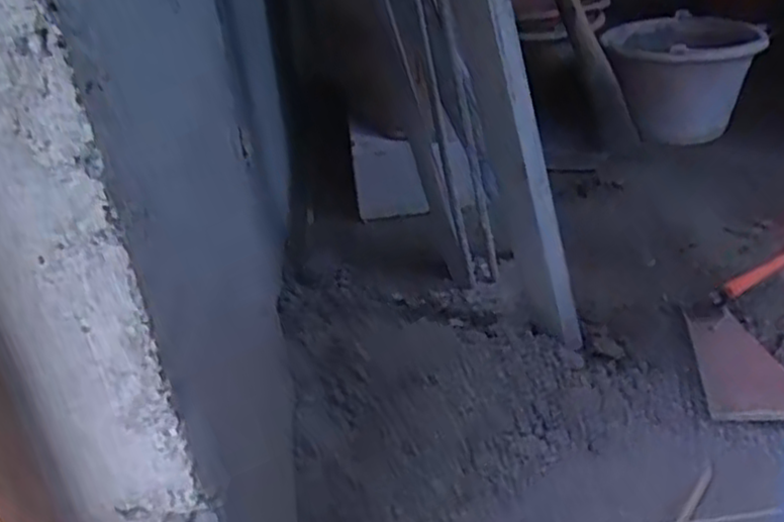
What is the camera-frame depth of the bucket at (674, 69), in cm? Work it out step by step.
Edges: (600, 42), (769, 42)
True size across the line of sight ≈ 28.7 cm
Apparent size = 769 − 600 = 169 px
Focal length ≈ 770 px
Depth = focal length × true size / apparent size = 770 × 28.7 / 169 = 130.8 cm
